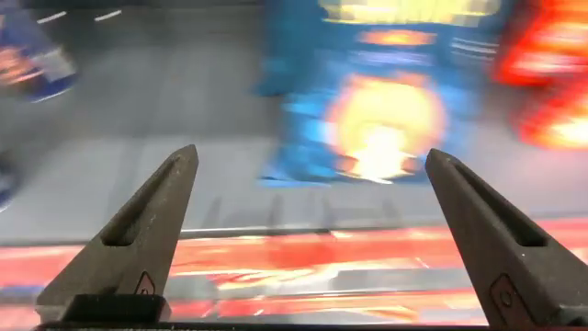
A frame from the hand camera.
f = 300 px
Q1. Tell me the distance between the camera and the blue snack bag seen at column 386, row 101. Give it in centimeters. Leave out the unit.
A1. 23.6

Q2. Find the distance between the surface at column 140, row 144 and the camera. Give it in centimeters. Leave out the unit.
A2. 34.0

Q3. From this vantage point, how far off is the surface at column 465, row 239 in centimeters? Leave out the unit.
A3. 9.8

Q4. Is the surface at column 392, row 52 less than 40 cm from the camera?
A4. yes

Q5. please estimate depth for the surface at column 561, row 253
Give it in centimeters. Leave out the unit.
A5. 7.5

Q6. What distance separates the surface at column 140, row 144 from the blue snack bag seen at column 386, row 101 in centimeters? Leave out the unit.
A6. 27.1

